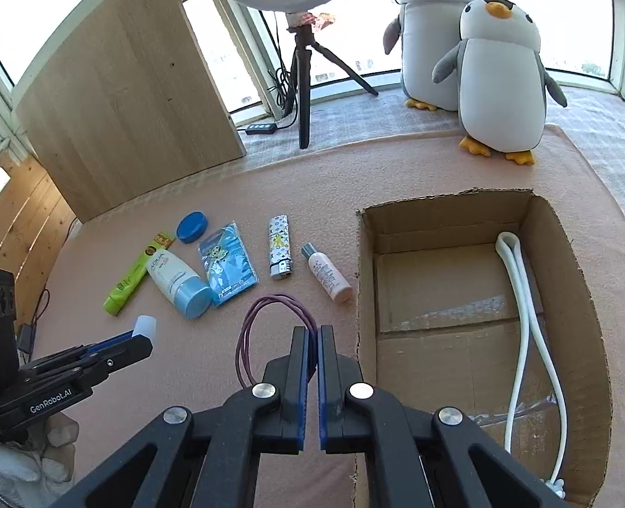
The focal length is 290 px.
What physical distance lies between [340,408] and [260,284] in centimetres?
23.6

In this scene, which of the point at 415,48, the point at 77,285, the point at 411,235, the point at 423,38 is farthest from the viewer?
the point at 77,285

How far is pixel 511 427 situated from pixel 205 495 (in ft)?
0.709

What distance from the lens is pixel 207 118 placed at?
1.374 feet

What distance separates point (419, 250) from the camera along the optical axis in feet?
0.844

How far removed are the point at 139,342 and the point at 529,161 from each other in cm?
45.3

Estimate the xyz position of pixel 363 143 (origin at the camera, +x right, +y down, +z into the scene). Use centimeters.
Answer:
(7.4, -15.9, 38.6)

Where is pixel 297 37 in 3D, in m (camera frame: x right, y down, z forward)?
(-0.022, -0.329, 0.342)

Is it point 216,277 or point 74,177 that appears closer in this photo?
point 216,277

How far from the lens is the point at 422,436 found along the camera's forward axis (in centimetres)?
6.3

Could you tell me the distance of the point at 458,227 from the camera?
0.233 metres

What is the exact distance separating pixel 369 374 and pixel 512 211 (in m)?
0.187

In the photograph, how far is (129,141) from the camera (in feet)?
1.460

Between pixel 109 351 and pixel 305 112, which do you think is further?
pixel 305 112

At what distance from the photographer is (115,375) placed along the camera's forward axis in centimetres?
29.0

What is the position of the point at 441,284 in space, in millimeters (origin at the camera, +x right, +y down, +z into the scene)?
(113, 27, 233)

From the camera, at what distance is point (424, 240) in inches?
9.78

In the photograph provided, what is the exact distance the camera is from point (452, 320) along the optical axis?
0.695 ft

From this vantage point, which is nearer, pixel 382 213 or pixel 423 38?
pixel 382 213

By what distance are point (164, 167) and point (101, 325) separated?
317mm

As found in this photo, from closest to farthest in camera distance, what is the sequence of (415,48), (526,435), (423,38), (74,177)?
1. (526,435)
2. (423,38)
3. (415,48)
4. (74,177)

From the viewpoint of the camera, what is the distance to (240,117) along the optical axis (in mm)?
547

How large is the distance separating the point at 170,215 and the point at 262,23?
1.239 feet
